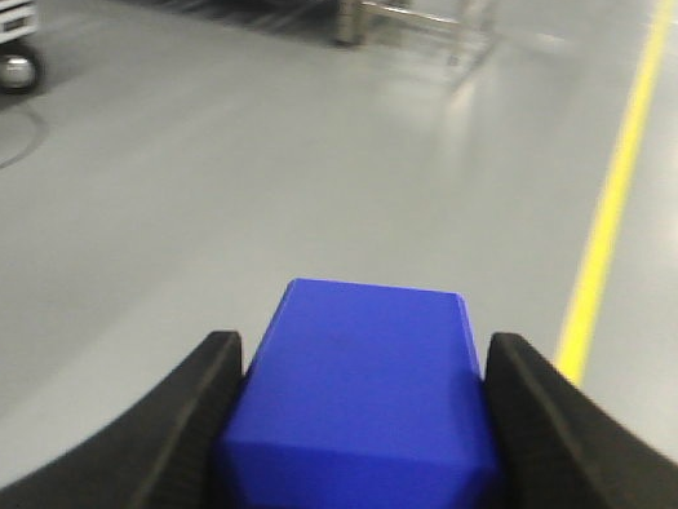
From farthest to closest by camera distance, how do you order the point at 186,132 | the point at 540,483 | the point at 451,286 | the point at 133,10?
the point at 133,10, the point at 186,132, the point at 451,286, the point at 540,483

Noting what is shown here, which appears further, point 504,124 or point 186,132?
point 504,124

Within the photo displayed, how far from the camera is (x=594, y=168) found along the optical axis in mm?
2189

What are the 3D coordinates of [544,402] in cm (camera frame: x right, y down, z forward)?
(2.9, 2.1, 9.0)

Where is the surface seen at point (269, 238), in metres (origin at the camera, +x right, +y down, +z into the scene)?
(-0.194, -0.046, 1.791)

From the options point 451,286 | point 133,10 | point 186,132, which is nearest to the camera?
point 451,286

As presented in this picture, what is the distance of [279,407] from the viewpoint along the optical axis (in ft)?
0.351

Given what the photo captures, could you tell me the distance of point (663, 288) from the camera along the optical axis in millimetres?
1703

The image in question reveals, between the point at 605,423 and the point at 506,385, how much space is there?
0.017 metres

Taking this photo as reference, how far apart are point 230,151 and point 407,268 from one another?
0.792m

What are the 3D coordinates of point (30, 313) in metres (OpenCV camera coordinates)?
(-0.707, 0.133, 1.523)

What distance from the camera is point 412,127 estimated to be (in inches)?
92.83

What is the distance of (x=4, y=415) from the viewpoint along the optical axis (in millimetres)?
1307

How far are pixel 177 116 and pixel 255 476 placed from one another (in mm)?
2355

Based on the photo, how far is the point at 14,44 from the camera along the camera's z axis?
91.01 inches

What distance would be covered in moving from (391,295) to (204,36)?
119.74 inches

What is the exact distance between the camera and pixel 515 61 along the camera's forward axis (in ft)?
9.629

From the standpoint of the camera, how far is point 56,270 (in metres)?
1.643

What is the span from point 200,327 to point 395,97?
56.01 inches

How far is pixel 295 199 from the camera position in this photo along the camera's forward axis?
195.0cm

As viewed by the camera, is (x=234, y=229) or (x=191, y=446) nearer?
(x=191, y=446)

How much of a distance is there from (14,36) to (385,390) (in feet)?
8.424
